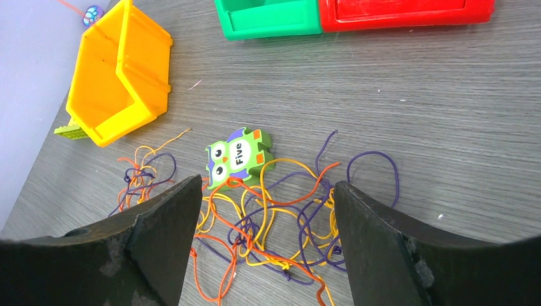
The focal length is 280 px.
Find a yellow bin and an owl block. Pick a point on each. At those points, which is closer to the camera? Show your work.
Yellow bin: at (134, 92), depth ≈ 32.8 cm
Owl block: at (239, 155), depth ≈ 26.2 cm
Depths: 26.2 < 32.8
Closer to the camera: owl block
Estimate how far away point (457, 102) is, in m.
0.195
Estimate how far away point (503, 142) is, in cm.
17.4
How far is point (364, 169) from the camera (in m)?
0.215
